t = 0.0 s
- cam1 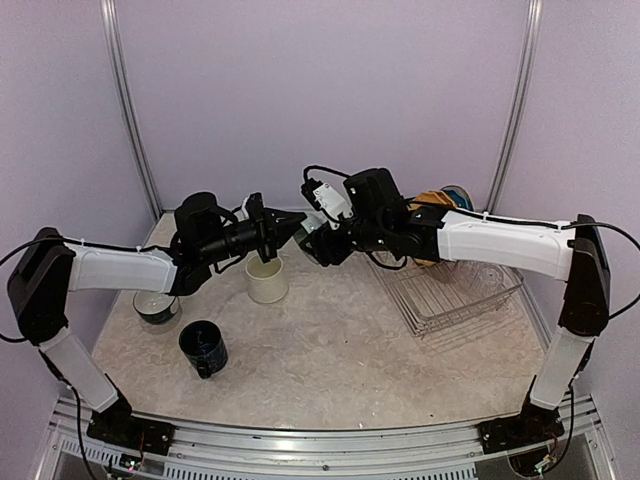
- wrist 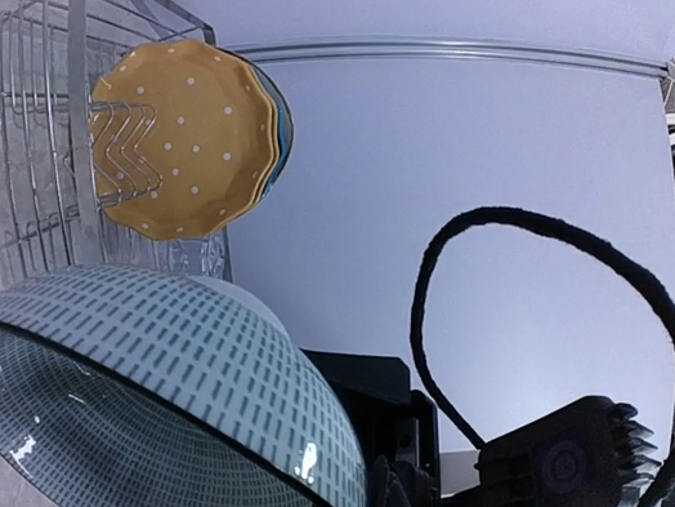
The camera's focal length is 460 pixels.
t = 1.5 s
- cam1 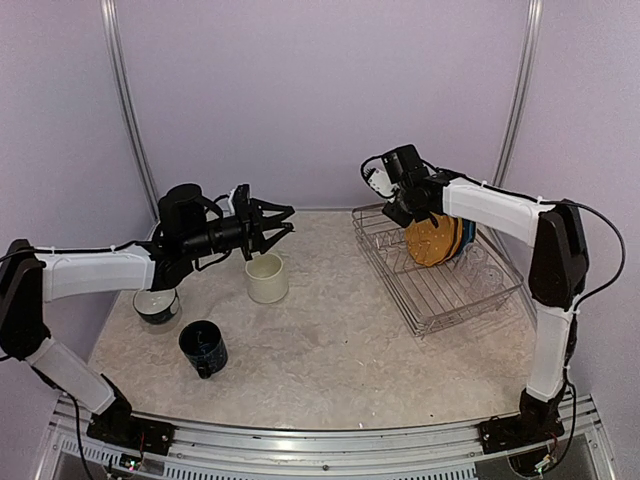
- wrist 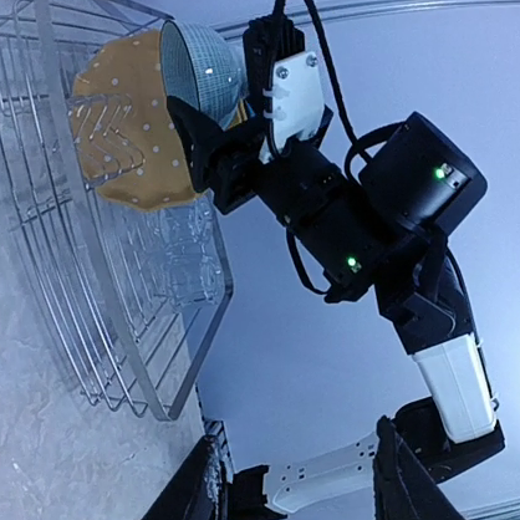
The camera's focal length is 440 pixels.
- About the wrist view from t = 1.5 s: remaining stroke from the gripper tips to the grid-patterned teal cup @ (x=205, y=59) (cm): 26.7
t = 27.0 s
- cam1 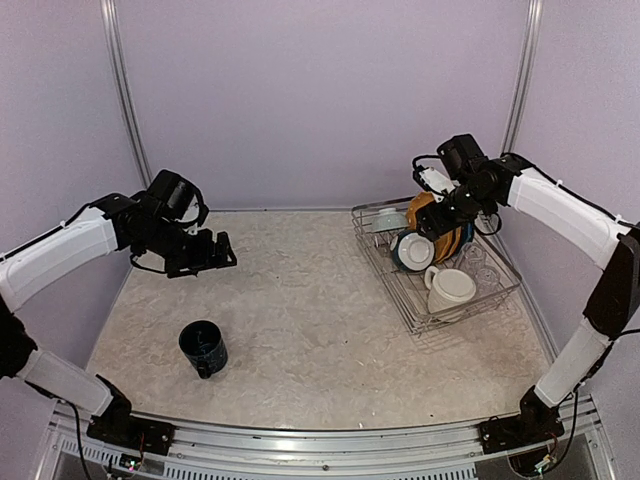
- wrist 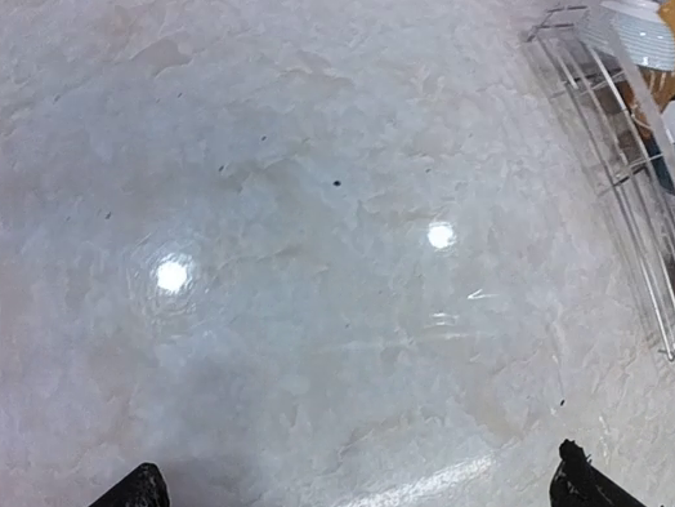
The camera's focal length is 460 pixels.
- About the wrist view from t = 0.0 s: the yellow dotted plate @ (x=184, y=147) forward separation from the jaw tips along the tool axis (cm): 35.3
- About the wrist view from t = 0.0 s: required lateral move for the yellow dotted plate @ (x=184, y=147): left
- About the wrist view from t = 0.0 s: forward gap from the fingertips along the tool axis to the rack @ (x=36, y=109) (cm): 28.0
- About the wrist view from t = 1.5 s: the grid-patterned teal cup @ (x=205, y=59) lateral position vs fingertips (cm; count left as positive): 6.5
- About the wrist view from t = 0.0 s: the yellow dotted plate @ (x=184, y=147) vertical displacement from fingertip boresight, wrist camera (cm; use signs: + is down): -0.8
